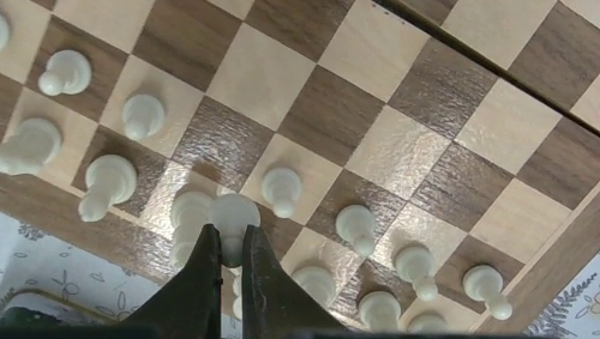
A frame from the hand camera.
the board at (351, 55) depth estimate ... 19.1 cm.
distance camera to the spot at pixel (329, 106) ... 19.8 cm.
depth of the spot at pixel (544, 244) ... 23.0 cm.
